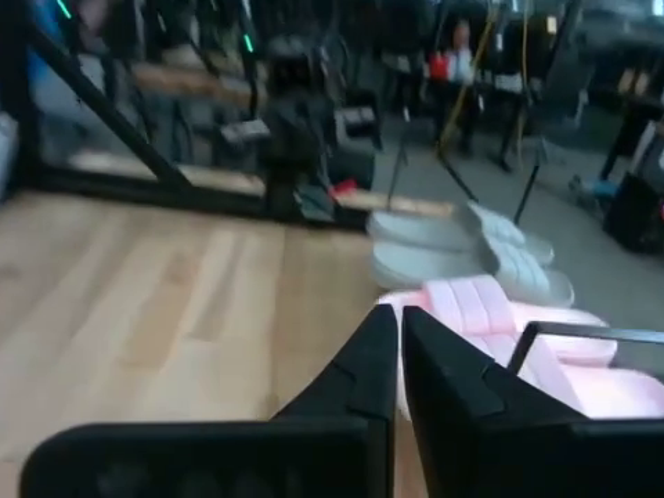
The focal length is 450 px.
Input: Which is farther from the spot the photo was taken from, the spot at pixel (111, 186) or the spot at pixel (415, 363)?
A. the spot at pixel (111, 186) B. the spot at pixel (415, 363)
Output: A.
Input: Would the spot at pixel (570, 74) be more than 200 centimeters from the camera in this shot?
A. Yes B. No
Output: A.
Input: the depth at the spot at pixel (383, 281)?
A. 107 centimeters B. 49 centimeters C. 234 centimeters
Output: B.
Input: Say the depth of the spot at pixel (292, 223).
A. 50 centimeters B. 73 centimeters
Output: B.
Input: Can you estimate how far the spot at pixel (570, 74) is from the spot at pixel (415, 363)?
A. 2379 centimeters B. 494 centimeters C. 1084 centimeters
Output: B.
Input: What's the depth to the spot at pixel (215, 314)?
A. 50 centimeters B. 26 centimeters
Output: A.
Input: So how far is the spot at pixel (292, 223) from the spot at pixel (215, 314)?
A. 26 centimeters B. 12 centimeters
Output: A.
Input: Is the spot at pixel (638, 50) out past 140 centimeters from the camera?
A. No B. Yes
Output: B.
